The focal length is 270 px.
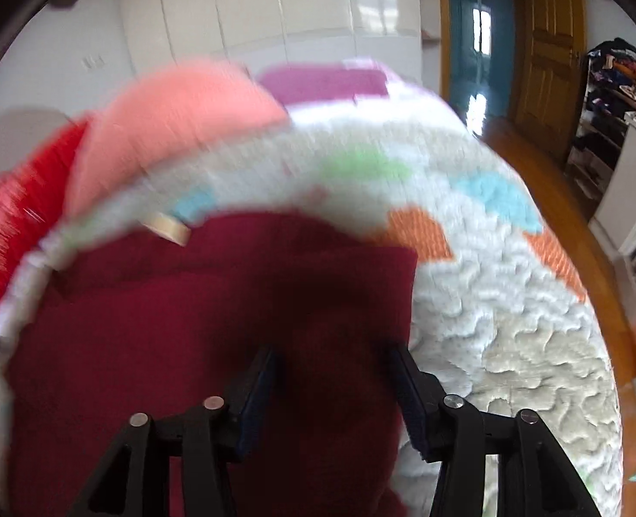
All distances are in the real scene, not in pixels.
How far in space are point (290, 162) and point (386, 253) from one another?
191 millimetres

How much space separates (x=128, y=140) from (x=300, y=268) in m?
0.374

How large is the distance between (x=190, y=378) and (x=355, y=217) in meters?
0.150

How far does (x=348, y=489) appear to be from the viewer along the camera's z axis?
0.073m

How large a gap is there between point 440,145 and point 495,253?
181 millimetres

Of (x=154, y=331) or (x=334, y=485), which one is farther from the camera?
(x=154, y=331)

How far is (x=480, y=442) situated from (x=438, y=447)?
13 millimetres

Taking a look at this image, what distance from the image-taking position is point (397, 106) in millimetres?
409

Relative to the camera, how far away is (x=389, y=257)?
13.3 centimetres

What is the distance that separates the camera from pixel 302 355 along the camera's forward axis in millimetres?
113

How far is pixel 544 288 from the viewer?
0.133 m

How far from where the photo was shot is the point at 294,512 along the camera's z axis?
68mm

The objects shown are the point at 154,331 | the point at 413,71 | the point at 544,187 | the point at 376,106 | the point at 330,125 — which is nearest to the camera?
the point at 154,331

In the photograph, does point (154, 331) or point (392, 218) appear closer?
point (154, 331)

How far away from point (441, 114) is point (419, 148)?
0.728 feet

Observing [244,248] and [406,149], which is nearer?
[244,248]

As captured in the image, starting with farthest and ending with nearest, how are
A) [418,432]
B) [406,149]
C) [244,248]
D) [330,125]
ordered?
1. [330,125]
2. [406,149]
3. [244,248]
4. [418,432]

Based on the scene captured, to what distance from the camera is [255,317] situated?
0.131 m

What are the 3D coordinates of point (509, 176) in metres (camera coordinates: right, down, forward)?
(0.215, -0.100, 0.238)

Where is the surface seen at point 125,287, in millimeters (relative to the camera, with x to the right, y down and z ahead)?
(-141, 17, 157)

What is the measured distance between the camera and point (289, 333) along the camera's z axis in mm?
122

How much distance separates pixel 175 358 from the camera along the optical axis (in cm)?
12.5

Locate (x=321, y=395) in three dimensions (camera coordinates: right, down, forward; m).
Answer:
(0.001, 0.057, 0.101)
